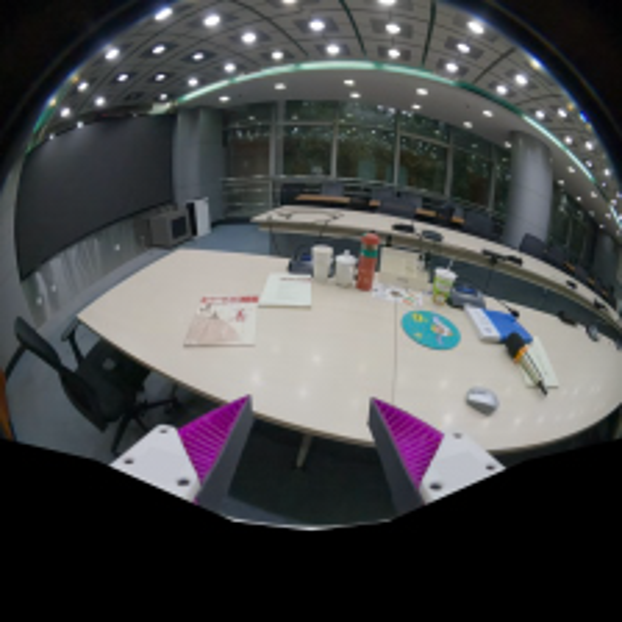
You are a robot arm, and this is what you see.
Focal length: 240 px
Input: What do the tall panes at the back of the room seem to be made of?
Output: They seem to be made of glass.
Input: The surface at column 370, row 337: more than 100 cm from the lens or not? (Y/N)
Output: N
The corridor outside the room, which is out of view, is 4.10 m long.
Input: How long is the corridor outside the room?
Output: The corridor is 4.10 m long.
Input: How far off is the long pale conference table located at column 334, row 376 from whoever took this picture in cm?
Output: 57.4
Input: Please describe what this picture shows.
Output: A wide fisheye view shows an open gripper with purple ridged pads in front of a pale table holding papers, cups, bottles, a computer mouse and other small items in a large meeting room.
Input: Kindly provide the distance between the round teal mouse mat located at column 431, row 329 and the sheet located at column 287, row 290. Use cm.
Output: 54.2
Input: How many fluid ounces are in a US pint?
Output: There are 16 US fluid ounces in a US pint.
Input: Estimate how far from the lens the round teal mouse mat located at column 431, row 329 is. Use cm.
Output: 74.5
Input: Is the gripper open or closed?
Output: The gripper is open.
